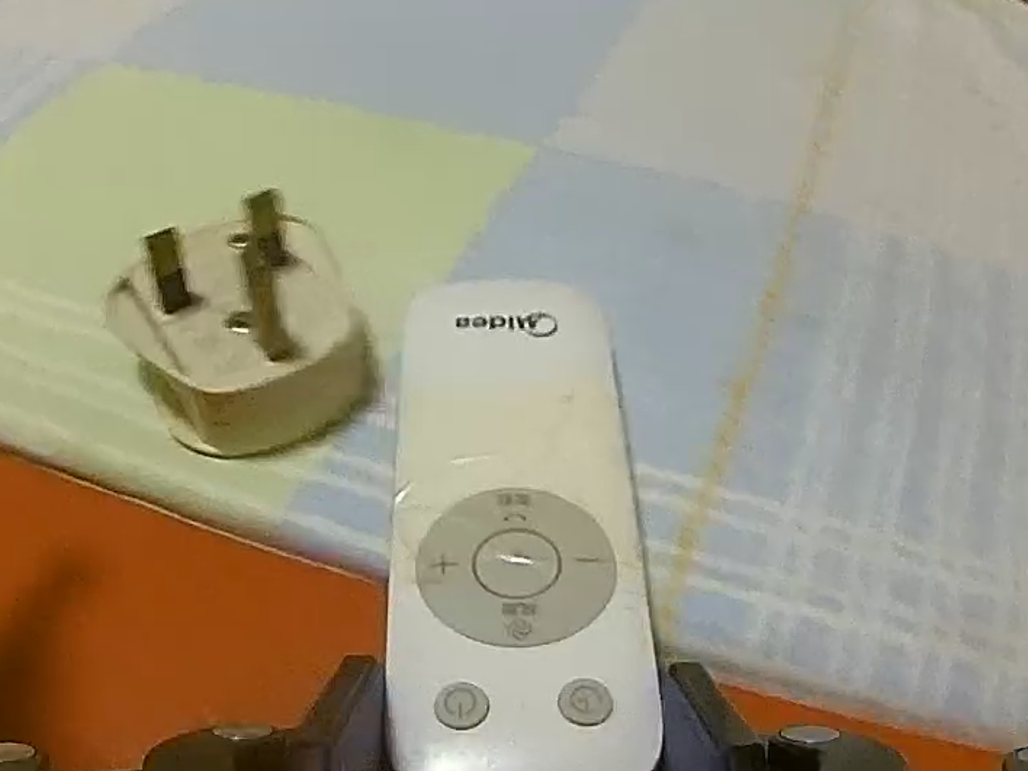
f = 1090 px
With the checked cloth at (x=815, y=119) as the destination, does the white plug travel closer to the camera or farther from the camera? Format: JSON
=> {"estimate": "farther"}
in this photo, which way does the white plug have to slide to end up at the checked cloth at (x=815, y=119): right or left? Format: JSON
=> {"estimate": "right"}
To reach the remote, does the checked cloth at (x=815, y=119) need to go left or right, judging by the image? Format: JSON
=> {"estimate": "left"}
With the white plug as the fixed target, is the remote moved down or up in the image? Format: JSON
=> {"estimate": "up"}
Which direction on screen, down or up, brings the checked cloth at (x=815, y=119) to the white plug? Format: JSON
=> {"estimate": "down"}
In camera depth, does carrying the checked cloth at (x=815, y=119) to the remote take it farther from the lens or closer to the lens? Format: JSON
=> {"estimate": "closer"}
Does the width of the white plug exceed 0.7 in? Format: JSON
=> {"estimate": true}
